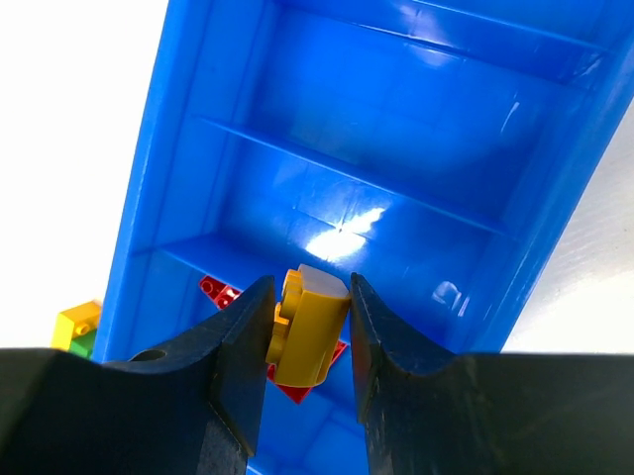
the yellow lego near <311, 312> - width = 0.022 m
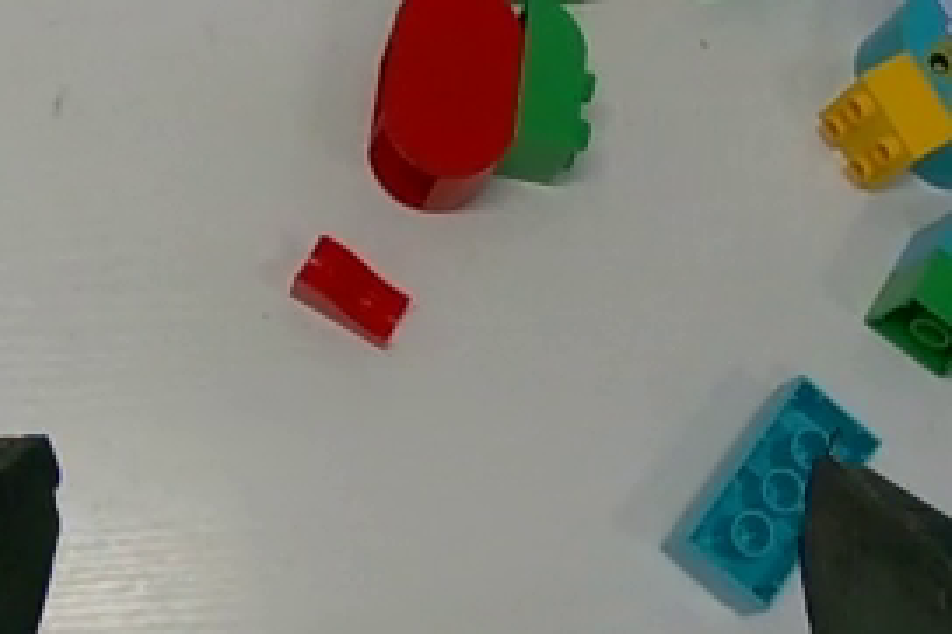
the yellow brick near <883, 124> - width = 0.034 m
